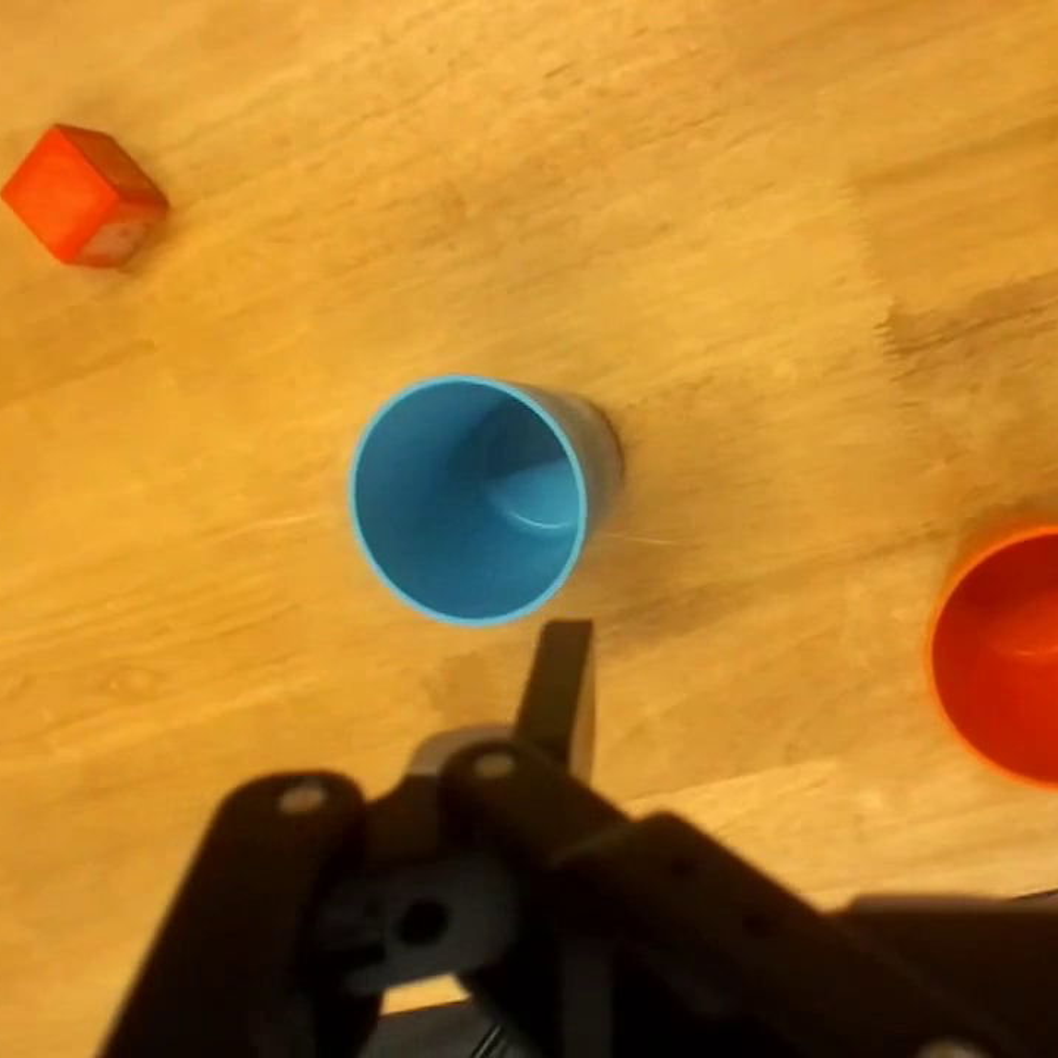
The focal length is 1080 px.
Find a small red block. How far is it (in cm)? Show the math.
Location: (78, 199)
Opposite edges: (39, 243), (128, 154)
Size in pixels = sqrt((128 - 39)^2 + (243 - 154)^2) = 126 px
Physical size ≈ 4.7 cm
Depth = focal length * physical size / size in pixels = 1080 * 4.7 / 126 = 40.3 cm
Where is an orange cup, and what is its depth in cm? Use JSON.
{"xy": [1052, 669], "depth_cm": 37.6}
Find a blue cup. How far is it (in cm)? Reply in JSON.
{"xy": [465, 507], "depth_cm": 39.3}
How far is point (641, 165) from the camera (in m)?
0.378
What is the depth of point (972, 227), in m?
0.360
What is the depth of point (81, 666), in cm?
46.9
